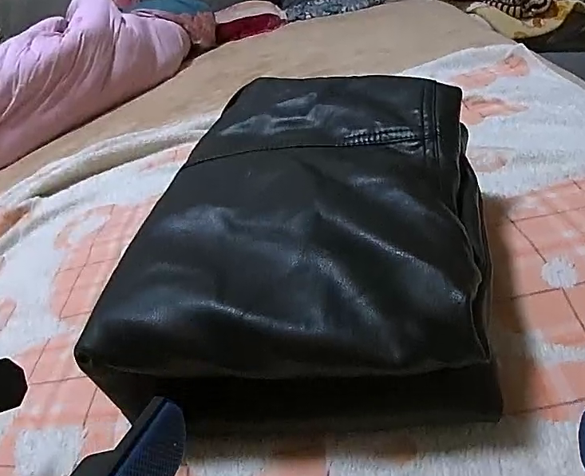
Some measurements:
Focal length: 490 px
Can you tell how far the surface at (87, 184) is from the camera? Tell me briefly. The camera sees the surface at (87, 184) at a depth of 26.4in.
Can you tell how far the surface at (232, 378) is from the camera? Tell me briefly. The camera sees the surface at (232, 378) at a depth of 9.4in.
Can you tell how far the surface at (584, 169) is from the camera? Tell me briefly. The camera sees the surface at (584, 169) at a depth of 14.0in.
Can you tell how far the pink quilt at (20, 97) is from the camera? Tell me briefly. The camera sees the pink quilt at (20, 97) at a depth of 40.3in.
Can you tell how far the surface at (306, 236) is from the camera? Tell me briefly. The camera sees the surface at (306, 236) at a depth of 9.3in.
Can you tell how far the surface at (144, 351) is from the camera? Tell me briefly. The camera sees the surface at (144, 351) at a depth of 9.0in.
